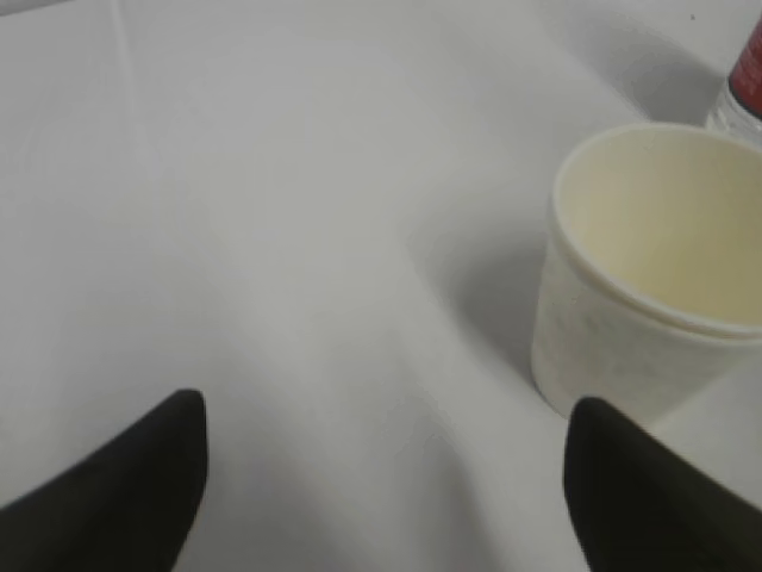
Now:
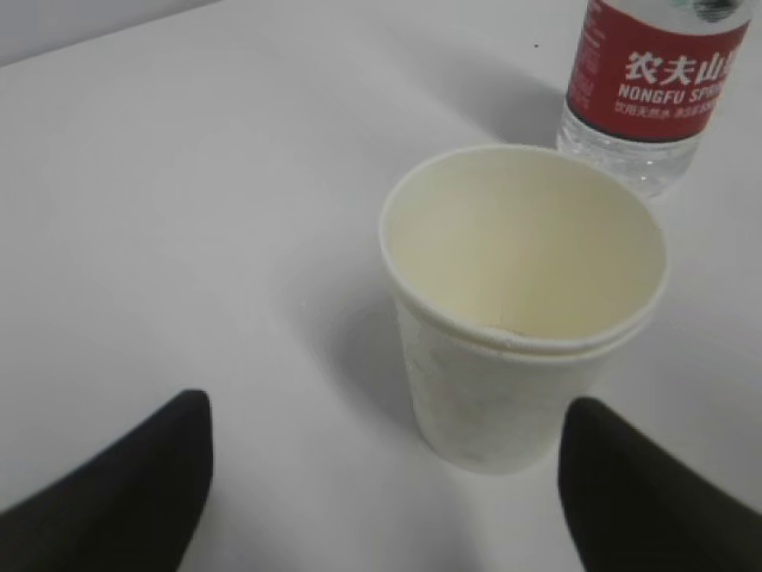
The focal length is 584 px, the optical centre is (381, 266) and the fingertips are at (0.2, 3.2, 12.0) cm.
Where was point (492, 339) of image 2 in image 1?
[661, 313]
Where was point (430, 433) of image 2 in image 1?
[544, 380]
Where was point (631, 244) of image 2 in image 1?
out of view
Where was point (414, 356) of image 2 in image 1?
[560, 314]
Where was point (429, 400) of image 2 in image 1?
[556, 352]
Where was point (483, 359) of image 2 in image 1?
[644, 328]
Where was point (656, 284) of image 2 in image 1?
out of view
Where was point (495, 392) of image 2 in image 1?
[638, 358]
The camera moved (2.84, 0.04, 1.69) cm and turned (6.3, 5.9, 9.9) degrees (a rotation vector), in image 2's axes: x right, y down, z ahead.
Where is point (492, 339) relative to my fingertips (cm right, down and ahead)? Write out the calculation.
In image 1: (661, 313)
Lens distortion: small
Without the rotation = (661, 313) rotated by (-6.3, -5.9, -9.9) degrees = (602, 332)
Shift in x = 602 − 492 = 110 px
Pixels from centre = 602 − 381 = 221 px
Depth = (focal length × move right − pixels from centre × move ahead) ÷ shift = (584 × 2.84 − 221 × 1.69) ÷ 110 = (1658.56 − 373.49) ÷ 110 = 1285.07 ÷ 110 = 11.7 cm
Right of the camera = (x − centre x) × depth ÷ focal length = (492 − 381) × 11.7 ÷ 584 = 2.2 cm
Down from the camera = (y − centre y) × depth ÷ focal length = (339 − 266) × 11.7 ÷ 584 = 1.5 cm
From the fingertips = (right, down, depth) − fingertips = (2.2, 1.5, 11.7) − (0.2, 3.2, 12.0) = (2.0, -1.7, -0.3) cm
Would closing now pinch that exact spot? maybe
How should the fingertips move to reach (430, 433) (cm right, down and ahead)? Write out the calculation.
In image 1: (544, 380)
Lens distortion: small
Without the rotation = (544, 380) rotated by (-6.3, -5.9, -9.9) degrees = (507, 419)
Shift in x = 507 − 430 = 77 px
Pixels from centre = 507 − 381 = 126 px
Depth = (focal length × move right − pixels from centre × move ahead) ÷ shift = (584 × 2.84 − 126 × 1.69) ÷ 77 = (1658.56 − 212.94) ÷ 77 = 1445.62 ÷ 77 = 18.8 cm
Right of the camera = (x − centre x) × depth ÷ focal length = (430 − 381) × 18.8 ÷ 584 = 1.6 cm
Down from the camera = (y − centre y) × depth ÷ focal length = (433 − 266) × 18.8 ÷ 584 = 5.4 cm
From the fingertips = (right, down, depth) − fingertips = (1.6, 5.4, 18.8) − (0.2, 3.2, 12.0) = (1.4, 2.2, 6.8) cm
Would closing now pinch that exact spot? no
